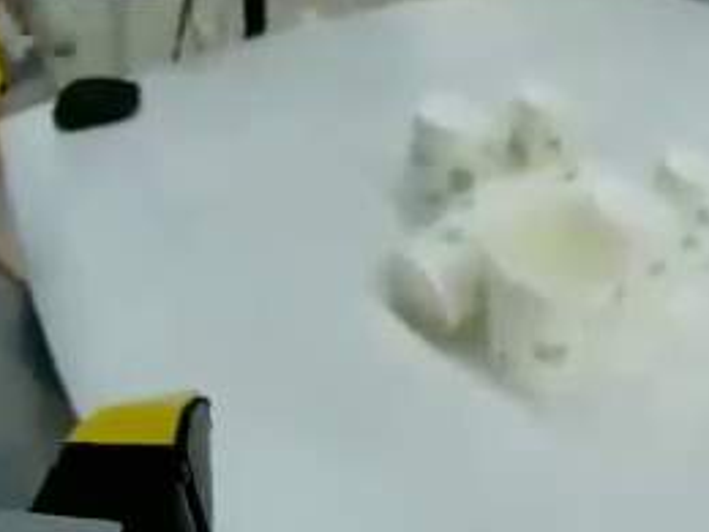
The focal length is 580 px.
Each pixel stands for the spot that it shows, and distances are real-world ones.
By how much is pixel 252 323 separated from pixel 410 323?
0.093 metres

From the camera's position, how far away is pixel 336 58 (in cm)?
63.2

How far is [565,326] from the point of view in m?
0.254

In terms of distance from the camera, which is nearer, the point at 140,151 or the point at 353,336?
the point at 353,336

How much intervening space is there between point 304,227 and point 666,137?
362 millimetres

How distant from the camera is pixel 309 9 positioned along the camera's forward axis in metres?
3.048

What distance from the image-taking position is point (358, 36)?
68.5 centimetres

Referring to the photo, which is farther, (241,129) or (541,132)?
(241,129)

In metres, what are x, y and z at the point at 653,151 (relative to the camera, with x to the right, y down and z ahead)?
(0.273, -0.102, 0.474)

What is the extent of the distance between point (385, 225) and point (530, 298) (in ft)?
0.567

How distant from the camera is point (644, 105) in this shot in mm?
546

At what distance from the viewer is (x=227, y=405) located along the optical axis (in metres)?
0.297

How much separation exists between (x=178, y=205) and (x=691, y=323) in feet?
1.206

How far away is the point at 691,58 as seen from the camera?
0.664 m

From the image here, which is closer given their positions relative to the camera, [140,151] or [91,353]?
[91,353]

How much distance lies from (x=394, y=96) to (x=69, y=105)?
13.18 inches

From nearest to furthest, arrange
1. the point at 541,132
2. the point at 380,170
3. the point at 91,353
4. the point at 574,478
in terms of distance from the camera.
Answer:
the point at 574,478 → the point at 91,353 → the point at 541,132 → the point at 380,170

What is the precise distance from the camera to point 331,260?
38.0 cm

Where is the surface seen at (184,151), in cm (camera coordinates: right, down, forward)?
(-15.2, -9.1, 48.4)

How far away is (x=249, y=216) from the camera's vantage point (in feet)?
1.366

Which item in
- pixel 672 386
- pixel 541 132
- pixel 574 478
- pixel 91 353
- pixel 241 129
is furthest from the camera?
pixel 241 129

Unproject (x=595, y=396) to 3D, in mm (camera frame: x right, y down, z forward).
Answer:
(124, 74, 288)

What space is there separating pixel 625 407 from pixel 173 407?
0.248 meters
